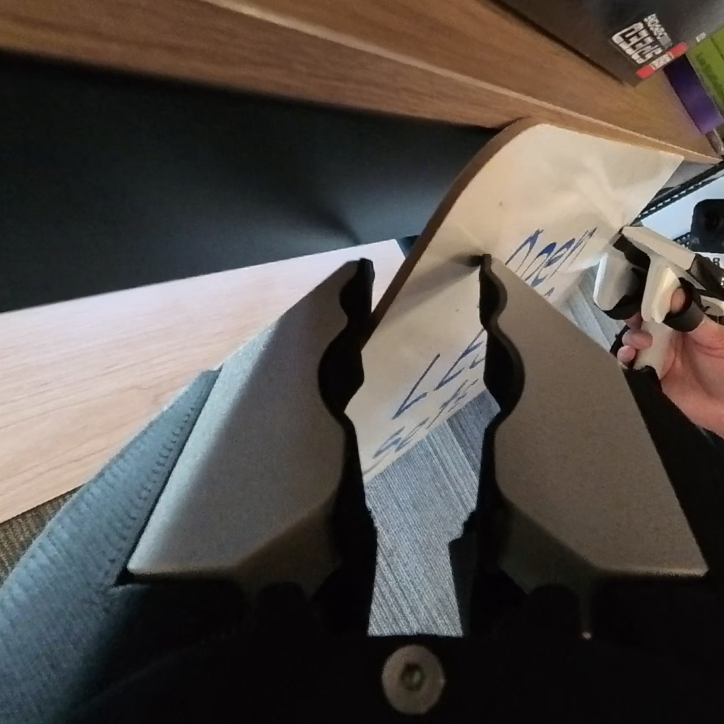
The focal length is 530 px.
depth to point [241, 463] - 3.2 inches
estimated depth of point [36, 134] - 2.1 inches
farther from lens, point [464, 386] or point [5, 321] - point [5, 321]
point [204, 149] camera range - 2.6 inches
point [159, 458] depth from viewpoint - 3.3 inches
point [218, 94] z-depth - 2.2 inches
